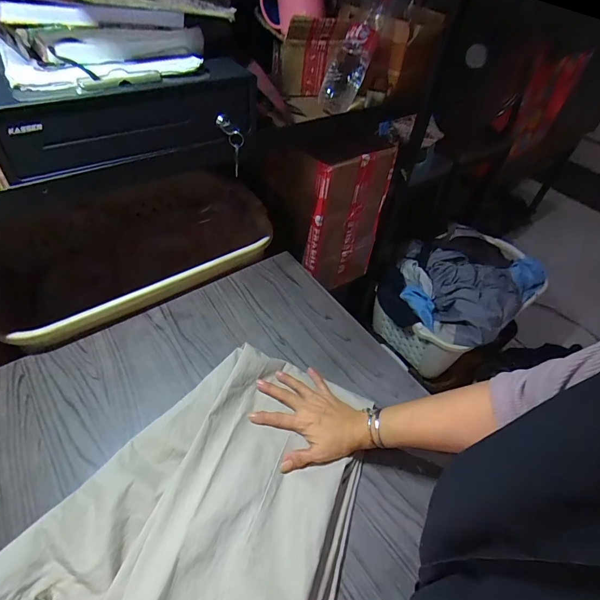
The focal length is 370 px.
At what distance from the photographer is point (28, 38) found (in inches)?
15.60

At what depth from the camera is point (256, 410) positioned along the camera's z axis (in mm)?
569

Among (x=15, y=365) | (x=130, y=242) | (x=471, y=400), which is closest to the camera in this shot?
(x=471, y=400)

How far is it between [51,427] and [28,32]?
496 millimetres

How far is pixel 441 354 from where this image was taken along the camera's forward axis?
1.158 metres

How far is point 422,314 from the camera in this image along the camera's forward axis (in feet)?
3.704

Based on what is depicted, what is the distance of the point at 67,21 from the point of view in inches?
16.29

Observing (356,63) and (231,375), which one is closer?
(231,375)

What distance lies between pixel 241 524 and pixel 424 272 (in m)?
0.957

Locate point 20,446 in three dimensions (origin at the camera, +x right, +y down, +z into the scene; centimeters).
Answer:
(-38.1, 20.0, 50.3)

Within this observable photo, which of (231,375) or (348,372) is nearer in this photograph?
(231,375)

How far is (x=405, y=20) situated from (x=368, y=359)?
0.580m

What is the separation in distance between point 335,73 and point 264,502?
705 mm

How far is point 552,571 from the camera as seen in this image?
0.206m

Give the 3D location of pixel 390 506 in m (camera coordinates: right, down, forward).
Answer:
(0.122, 0.277, 0.506)

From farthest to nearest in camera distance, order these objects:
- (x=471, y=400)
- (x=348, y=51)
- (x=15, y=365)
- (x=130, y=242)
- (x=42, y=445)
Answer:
1. (x=130, y=242)
2. (x=348, y=51)
3. (x=15, y=365)
4. (x=42, y=445)
5. (x=471, y=400)

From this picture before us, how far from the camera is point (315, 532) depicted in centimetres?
44.7

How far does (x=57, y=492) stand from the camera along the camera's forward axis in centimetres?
47.6

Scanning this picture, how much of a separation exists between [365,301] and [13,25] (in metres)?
1.084

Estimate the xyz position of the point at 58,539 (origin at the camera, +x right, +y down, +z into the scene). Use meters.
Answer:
(-0.267, 0.265, 0.410)

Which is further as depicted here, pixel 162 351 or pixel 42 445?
pixel 162 351

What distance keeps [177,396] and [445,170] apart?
1069 mm

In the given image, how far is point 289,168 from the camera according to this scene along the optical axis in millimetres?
879
